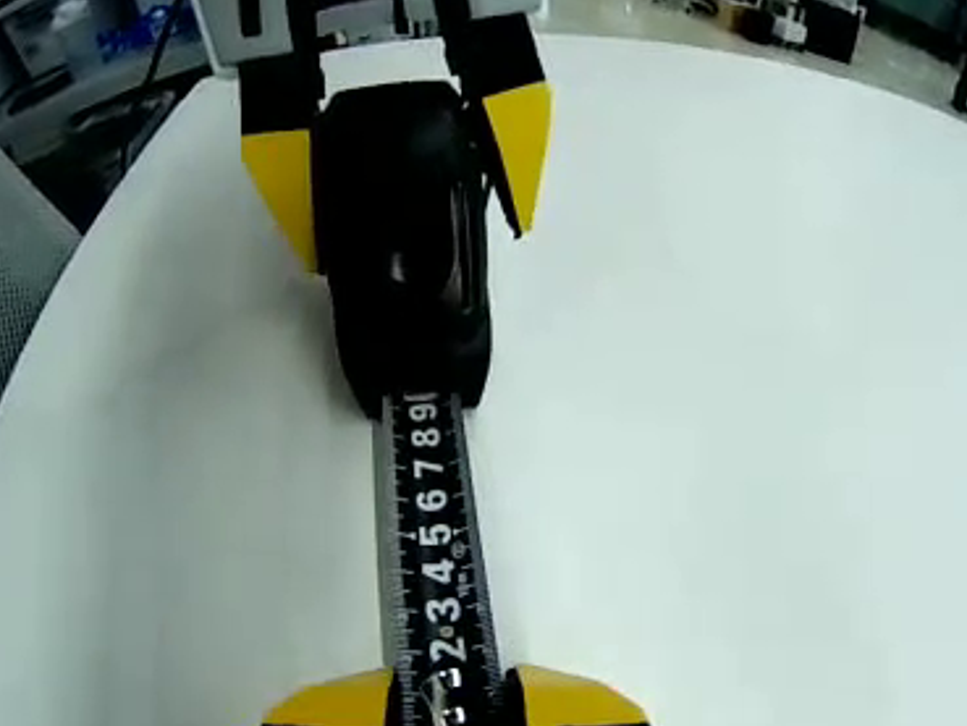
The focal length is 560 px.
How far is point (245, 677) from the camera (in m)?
0.125
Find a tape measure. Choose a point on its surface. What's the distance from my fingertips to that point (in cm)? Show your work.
Where the fingertips would meet: pixel (476, 665), depth ≈ 12.5 cm
Tape measure: pixel (441, 643), depth ≈ 12.1 cm
Forward = object depth - fingertip depth = 12.1 - 12.5 = -0.4 cm
Right of the fingertips ≈ -0.8 cm
Down from the fingertips ≈ -0.8 cm
Distance = √(forward² + right² + down²) = √((-0.4)² + (-0.8)² + (-0.8)²) = 1.2 cm
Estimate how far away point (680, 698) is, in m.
0.119
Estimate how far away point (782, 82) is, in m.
0.411
